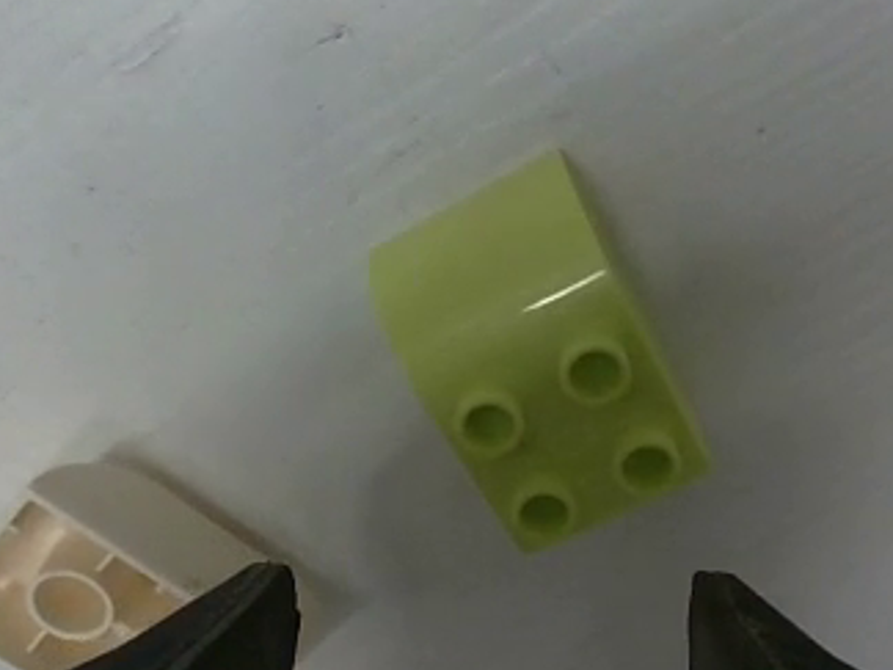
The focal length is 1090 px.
[request] Need to know how long the lego located at (519, 332) is before moving on. In inches, please.
[reply] 2.0 inches
[request] In the real world, how wide is the lego located at (519, 332)? In inches, please.
[reply] 1.2 inches
